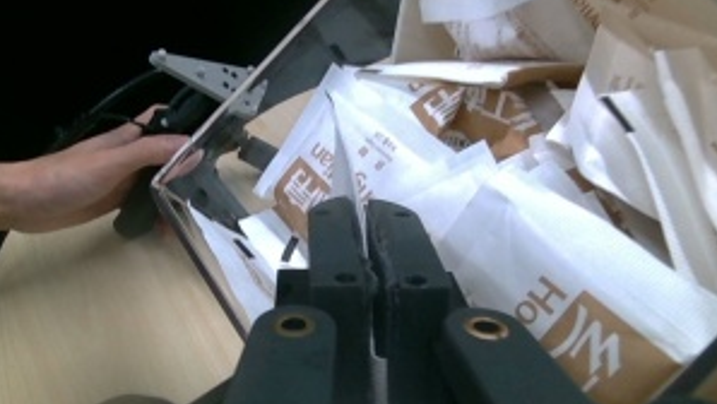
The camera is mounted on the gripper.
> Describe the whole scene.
A black gripper reaches into a clear-sided container filled with white and brown printed paper packets, with one packet between its jaws. The container sits on a light wooden surface. On the left, a person's hand holds a dark device with a metal bracket near it, against a dark background.
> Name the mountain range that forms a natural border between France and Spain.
The Pyrenees form the natural border between France and Spain.
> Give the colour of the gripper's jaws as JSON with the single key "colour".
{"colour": "black"}
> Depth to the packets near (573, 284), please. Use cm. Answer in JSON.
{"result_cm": 10.3}
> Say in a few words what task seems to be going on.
Picking up a paper packet with a gripper
